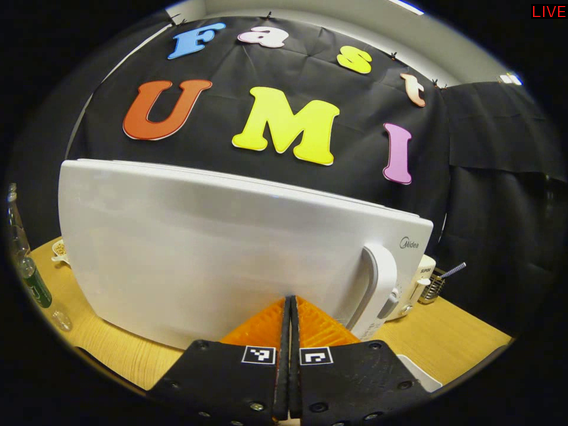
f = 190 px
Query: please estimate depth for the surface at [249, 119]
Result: About 53.8 cm
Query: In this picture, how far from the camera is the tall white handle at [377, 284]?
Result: About 11.3 cm
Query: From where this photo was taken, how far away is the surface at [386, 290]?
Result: About 11.5 cm
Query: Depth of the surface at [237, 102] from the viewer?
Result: About 52.0 cm
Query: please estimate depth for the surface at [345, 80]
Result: About 57.8 cm
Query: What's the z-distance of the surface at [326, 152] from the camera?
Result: About 59.9 cm
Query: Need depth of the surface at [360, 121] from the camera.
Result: About 61.0 cm
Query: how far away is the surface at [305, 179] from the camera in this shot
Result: About 59.5 cm
